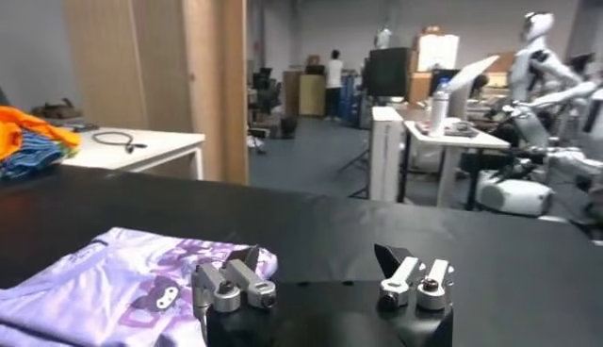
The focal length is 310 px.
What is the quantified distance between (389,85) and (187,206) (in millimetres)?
1844

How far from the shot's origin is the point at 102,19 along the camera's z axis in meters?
2.141

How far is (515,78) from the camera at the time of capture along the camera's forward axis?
2.380 meters

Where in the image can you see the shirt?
[105, 288]

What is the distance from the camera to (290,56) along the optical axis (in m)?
7.662

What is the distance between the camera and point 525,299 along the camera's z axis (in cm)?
39.2

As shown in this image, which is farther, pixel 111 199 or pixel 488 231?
pixel 111 199

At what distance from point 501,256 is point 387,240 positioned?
17.6cm

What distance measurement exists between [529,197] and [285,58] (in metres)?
6.540

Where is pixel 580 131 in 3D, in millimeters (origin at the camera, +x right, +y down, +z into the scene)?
(1443, -246, 1598)

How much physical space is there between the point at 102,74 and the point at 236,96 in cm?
100.9

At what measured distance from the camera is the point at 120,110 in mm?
2372

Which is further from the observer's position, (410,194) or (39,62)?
(39,62)

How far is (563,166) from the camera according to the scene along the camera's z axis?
1.339 m

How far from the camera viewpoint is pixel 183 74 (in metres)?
2.063

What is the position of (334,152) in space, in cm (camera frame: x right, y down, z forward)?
(44.5, -38.8, 455.1)

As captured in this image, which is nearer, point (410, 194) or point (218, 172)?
point (218, 172)

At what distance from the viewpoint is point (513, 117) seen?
229.3cm
